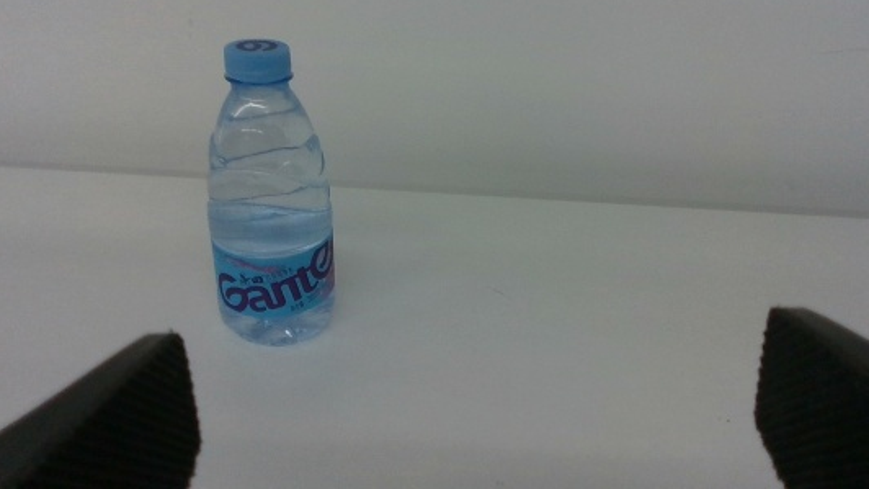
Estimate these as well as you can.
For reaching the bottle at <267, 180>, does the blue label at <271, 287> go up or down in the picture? Up.
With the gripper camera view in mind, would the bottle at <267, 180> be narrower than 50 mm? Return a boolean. False
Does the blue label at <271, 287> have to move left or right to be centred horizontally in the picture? Right.
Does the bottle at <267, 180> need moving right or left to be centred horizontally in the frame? Right.
